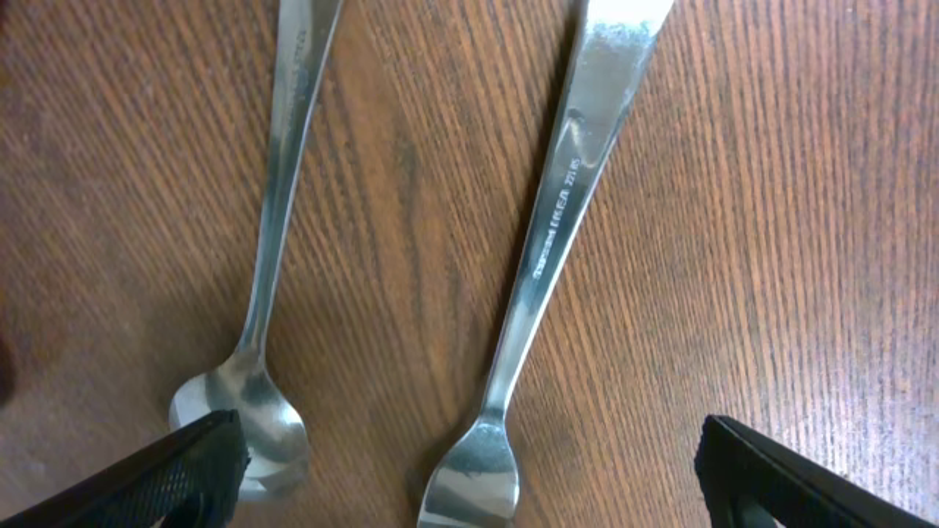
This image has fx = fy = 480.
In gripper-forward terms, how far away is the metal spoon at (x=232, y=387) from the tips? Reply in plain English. The fingertips would come level with the metal spoon at (x=232, y=387) after a forward move of 4.0 cm.
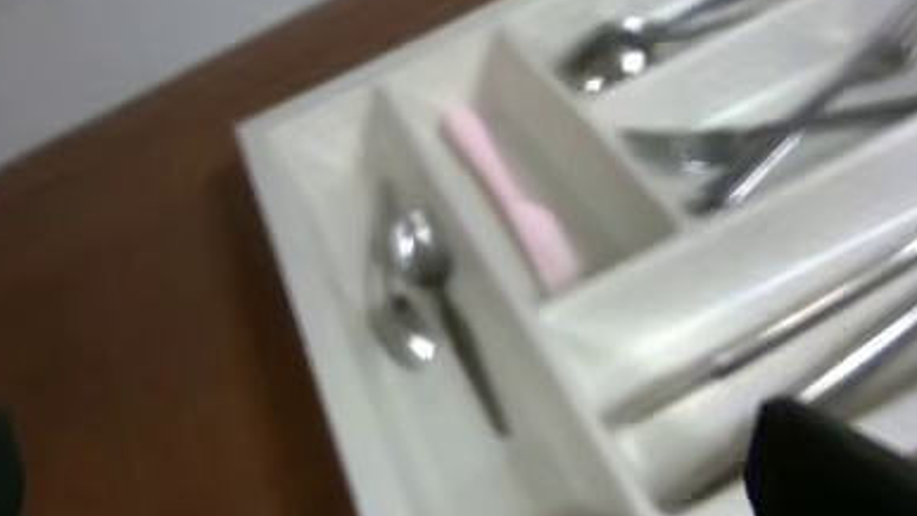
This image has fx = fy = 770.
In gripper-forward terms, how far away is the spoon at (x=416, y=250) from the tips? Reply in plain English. The fingertips would come level with the spoon at (x=416, y=250) after a forward move of 27.8 cm.
